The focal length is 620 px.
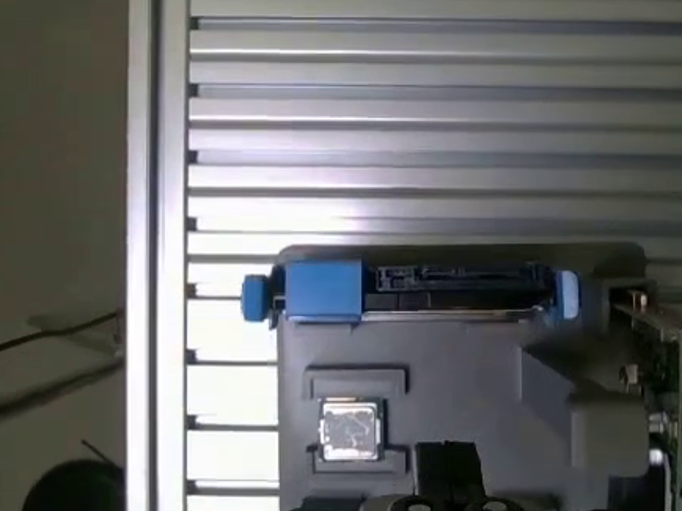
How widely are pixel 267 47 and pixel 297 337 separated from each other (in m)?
0.171

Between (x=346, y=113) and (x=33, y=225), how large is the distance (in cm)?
105.7

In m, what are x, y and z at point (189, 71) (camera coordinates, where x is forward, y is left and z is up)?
(0.383, 0.090, 0.110)

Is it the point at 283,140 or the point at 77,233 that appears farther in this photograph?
the point at 77,233

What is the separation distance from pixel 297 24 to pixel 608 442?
28.7cm

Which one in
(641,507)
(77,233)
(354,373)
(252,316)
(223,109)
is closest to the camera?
(252,316)

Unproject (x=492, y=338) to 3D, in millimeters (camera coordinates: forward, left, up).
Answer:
(354, -88, -48)

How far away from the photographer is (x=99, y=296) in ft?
4.041

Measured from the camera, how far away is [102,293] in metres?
1.231

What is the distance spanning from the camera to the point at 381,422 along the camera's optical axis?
1.148 feet

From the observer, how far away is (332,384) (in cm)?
35.4

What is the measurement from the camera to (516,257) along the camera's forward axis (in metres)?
0.357

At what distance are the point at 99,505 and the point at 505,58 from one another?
1179 millimetres

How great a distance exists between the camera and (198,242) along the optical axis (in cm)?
37.9

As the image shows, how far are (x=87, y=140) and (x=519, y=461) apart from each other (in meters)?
1.113

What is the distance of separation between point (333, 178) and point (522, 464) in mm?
201

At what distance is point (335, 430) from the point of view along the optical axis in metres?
0.351

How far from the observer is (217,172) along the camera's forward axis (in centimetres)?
37.8

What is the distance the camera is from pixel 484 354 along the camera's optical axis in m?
0.354

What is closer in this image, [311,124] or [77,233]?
[311,124]

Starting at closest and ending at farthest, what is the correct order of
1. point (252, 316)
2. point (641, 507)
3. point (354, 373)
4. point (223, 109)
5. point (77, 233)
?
point (252, 316) < point (641, 507) < point (354, 373) < point (223, 109) < point (77, 233)

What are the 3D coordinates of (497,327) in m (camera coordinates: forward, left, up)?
(0.354, -0.091, -0.042)
